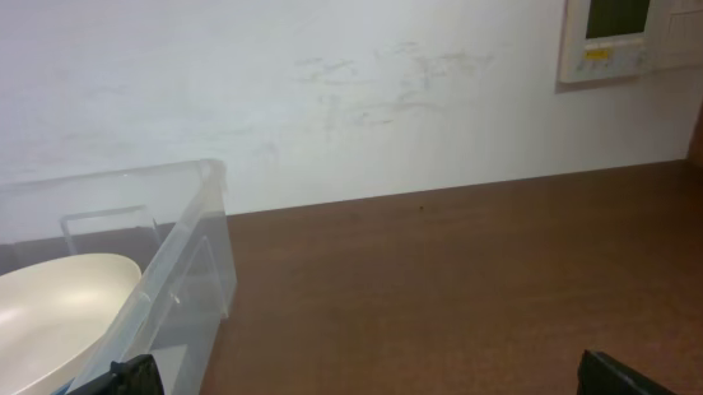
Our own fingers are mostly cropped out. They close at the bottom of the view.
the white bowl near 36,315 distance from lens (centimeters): 38.0
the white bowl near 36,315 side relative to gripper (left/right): left
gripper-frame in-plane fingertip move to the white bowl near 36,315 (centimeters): left: 30.1, down: 16.3
